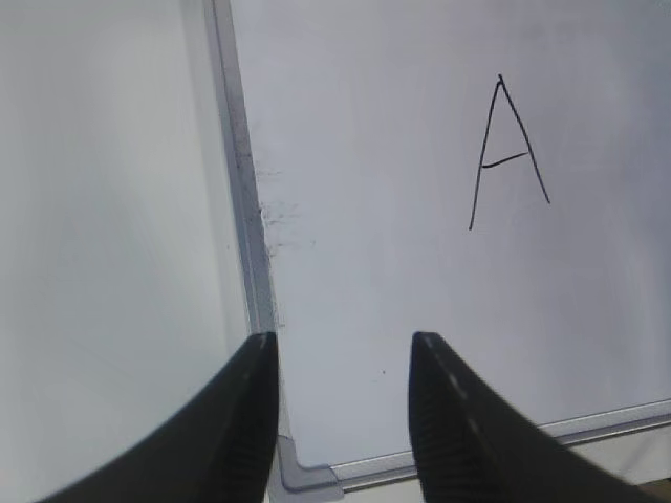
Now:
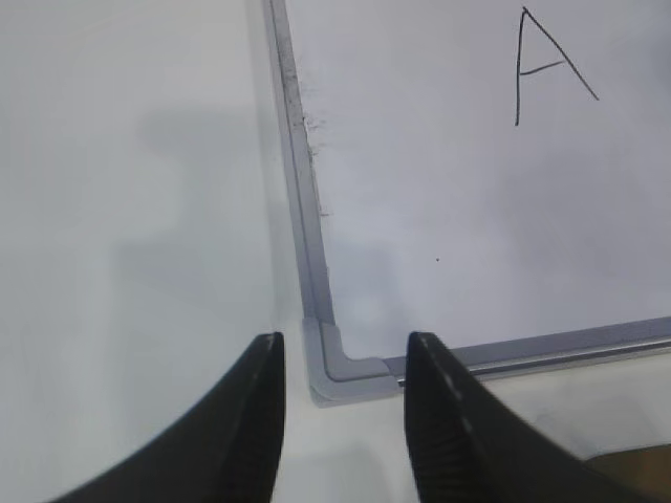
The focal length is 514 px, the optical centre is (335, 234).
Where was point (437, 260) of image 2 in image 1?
[383, 374]
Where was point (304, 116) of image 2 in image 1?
[261, 208]
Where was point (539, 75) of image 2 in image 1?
[500, 169]
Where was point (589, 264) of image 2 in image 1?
[509, 378]
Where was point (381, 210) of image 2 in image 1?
[336, 321]
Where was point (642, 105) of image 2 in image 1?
[585, 212]
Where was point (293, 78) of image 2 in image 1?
[247, 156]
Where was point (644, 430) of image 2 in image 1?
out of view
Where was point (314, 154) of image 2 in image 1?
[271, 256]
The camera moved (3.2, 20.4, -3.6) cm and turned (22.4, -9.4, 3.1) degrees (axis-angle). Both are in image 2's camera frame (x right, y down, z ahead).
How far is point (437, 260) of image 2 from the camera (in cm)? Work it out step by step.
Match in image 1: (383, 374)
Lens distortion: small
With the camera's turn undone = (383, 374) rotated by (-22.4, 9.4, -3.1) degrees = (508, 635)
Shift in y = 635 - 260 = 375 px
Pixels from centre = 635 - 234 = 401 px
Depth = (focal length * move down - pixels from centre * move ahead) / shift = (514 * 20.4 - 401 * (-3.6)) / 375 = (10485.6 - (-1443.6)) / 375 = 11929.2 / 375 = 31.8 cm
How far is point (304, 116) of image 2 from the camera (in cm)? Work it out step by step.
Match in image 1: (261, 208)
Lens distortion: small
With the camera's turn undone = (261, 208) rotated by (-22.4, 9.4, -3.1) degrees = (349, 418)
Shift in y = 418 - 116 = 302 px
Pixels from centre = 418 - 234 = 184 px
Depth = (focal length * move down - pixels from centre * move ahead) / shift = (514 * 20.4 - 184 * (-3.6)) / 302 = (10485.6 - (-662.4)) / 302 = 11148 / 302 = 36.9 cm
